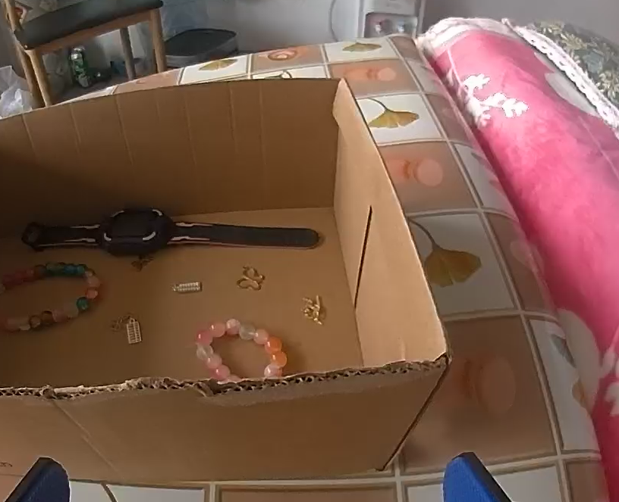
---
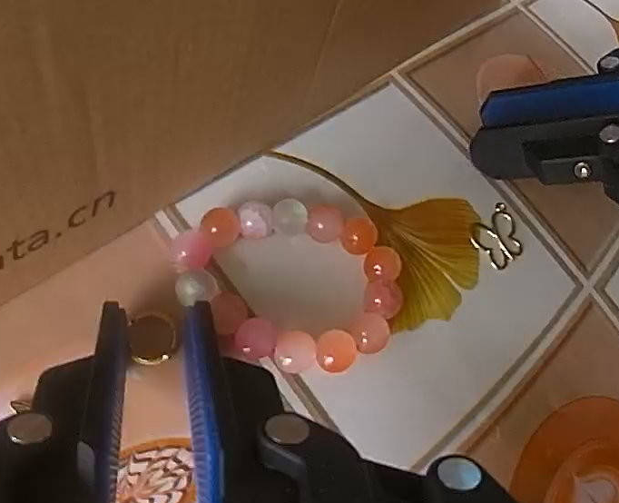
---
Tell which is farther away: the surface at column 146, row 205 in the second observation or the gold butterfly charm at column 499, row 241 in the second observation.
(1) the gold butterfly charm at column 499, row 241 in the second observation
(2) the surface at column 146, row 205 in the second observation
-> 1
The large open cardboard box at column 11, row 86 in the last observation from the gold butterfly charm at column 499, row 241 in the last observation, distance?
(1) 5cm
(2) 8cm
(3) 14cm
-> 3
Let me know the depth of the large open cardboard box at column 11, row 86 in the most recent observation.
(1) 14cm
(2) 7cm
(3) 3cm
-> 2
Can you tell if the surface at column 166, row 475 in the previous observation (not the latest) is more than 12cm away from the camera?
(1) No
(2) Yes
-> 2
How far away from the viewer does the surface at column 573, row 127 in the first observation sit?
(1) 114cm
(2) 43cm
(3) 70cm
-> 2
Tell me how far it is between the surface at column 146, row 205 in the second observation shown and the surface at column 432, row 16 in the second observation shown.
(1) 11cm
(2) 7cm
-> 1
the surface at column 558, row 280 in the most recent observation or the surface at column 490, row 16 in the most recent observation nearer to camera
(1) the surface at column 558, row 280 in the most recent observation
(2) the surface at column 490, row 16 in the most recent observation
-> 1
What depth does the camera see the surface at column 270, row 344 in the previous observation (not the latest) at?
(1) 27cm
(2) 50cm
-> 1
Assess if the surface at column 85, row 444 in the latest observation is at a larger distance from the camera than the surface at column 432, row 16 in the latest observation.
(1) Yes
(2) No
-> 2
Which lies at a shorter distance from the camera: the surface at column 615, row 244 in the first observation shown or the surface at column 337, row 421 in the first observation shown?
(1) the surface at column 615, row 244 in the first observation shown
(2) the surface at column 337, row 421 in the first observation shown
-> 2
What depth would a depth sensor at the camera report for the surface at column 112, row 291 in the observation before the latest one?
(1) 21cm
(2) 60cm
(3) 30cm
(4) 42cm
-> 3
